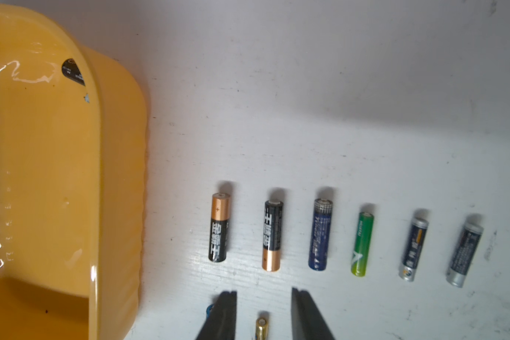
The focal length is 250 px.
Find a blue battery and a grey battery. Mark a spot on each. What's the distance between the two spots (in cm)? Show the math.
Blue battery: at (323, 205), depth ≈ 17.3 cm
Grey battery: at (471, 233), depth ≈ 16.7 cm
Gap in the image plane ≈ 9.9 cm
Depth gap = 17.3 − 16.7 = 0.6 cm
Total distance = √(gap in the image plane² + depth gap²) = √(9.9² + 0.6²) = 9.9 cm
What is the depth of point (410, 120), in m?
0.170
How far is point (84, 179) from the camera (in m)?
0.205
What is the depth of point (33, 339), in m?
0.208
